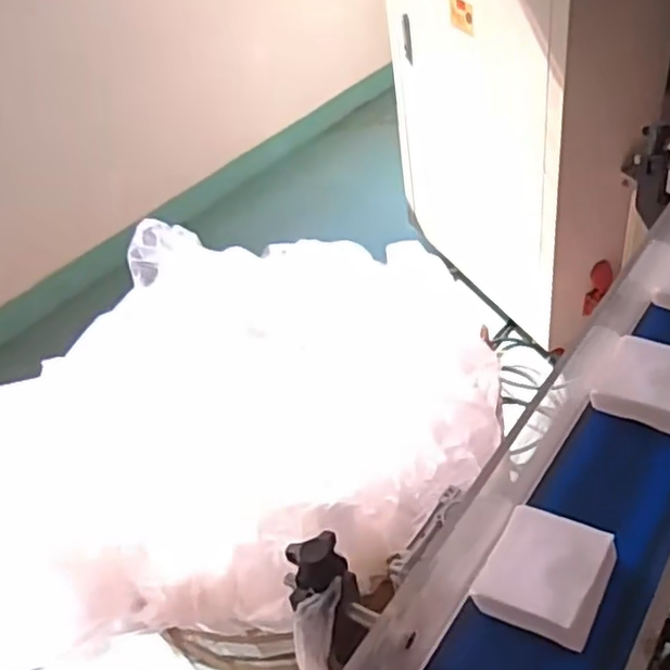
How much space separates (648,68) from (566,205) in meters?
0.341

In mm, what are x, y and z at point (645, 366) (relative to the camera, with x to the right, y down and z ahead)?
(338, 34, 744)

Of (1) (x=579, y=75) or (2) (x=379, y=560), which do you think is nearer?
(2) (x=379, y=560)

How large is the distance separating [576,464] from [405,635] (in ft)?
0.882

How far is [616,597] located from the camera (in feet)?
1.918

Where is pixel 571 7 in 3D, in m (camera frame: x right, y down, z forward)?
(0.454, -0.617, 1.350)

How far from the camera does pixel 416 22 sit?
1924 millimetres

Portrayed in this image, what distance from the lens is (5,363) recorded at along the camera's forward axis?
7.741ft

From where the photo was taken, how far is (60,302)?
2.383 meters

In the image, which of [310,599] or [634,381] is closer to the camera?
[310,599]

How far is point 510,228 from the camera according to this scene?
1.946 metres

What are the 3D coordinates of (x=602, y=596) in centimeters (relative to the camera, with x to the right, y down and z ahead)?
(23.0, 22.5, 58.7)

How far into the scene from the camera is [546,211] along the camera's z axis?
5.501ft

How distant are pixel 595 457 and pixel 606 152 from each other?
42.76 inches

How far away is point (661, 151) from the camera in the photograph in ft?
3.292

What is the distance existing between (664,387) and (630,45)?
3.370 feet

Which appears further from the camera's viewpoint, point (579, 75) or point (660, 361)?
point (579, 75)

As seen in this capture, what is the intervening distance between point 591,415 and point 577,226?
3.355 feet

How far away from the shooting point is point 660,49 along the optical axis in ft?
4.930

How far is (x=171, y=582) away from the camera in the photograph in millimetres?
847

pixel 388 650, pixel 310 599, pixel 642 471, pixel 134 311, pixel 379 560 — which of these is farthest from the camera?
pixel 134 311

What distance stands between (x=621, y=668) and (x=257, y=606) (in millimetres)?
415

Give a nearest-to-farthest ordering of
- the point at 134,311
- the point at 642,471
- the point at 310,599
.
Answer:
the point at 310,599 < the point at 642,471 < the point at 134,311
